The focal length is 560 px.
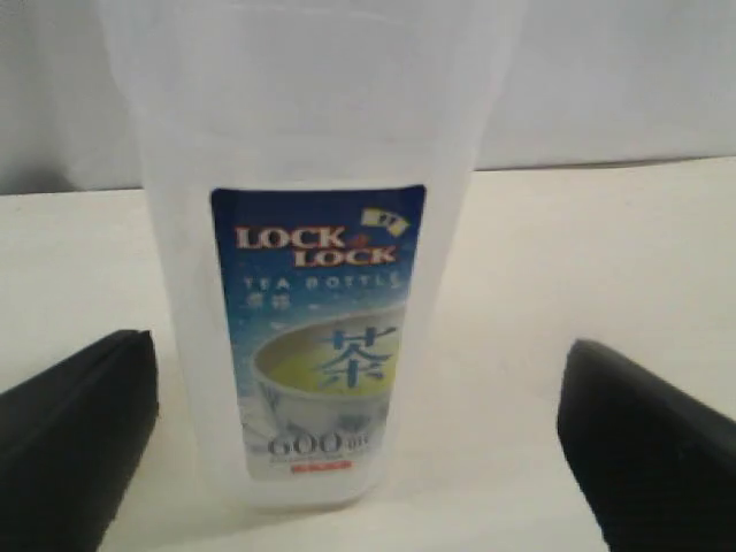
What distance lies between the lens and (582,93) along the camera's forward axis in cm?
33.4

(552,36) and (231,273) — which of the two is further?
(552,36)

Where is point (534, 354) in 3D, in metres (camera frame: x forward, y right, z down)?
(0.233, 0.069, 0.043)

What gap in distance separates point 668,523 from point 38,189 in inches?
11.93

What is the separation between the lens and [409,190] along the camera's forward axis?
3.98 inches

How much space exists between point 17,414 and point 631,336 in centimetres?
23.7

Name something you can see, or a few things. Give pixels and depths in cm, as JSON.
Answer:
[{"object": "container", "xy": [323, 173], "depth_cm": 9.5}, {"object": "label", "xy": [316, 346], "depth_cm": 12.4}]

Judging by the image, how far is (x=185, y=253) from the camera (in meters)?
0.112

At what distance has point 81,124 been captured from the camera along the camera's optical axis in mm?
270

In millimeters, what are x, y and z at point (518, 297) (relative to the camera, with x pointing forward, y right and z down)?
(261, 70, 22)

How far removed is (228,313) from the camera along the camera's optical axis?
11.7 cm

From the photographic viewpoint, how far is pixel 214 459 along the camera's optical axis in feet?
0.537

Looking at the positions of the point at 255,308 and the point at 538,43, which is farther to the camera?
the point at 538,43

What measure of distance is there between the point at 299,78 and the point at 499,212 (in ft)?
0.806

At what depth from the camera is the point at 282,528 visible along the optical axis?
0.554 feet

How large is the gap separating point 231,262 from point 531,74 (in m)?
0.259

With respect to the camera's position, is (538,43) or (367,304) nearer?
(367,304)

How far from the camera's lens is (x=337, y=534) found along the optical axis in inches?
6.65
